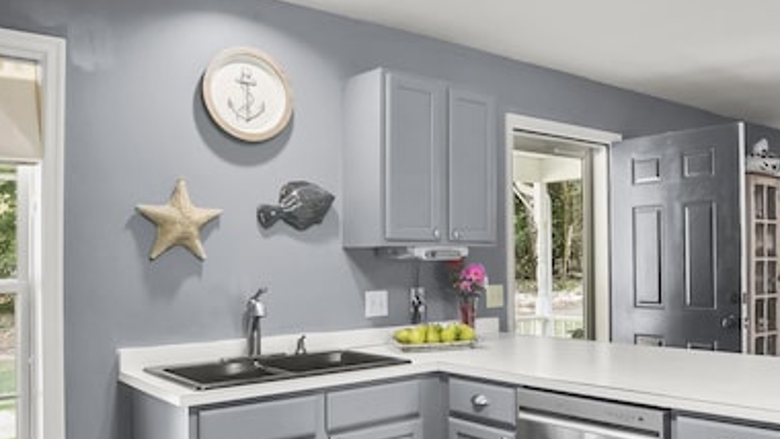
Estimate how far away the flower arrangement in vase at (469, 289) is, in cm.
373.8
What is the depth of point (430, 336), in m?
3.379
